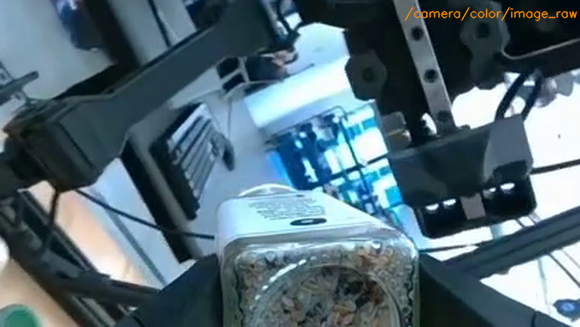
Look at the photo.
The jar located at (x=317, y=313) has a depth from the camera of 9.5 centimetres.
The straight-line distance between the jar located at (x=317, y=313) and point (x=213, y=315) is 2.3 centimetres.
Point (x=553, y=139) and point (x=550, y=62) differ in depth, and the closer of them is point (x=550, y=62).
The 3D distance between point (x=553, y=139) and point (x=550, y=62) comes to 431.0 centimetres.
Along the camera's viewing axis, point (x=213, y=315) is 8.4 centimetres out.
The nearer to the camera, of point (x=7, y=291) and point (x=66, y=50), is point (x=7, y=291).
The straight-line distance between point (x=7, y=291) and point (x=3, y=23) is 219.2 centimetres.
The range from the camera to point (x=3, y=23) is 216.7 centimetres.
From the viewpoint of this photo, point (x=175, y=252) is 81.9 centimetres away.
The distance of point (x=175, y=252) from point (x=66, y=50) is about 233.2 centimetres.
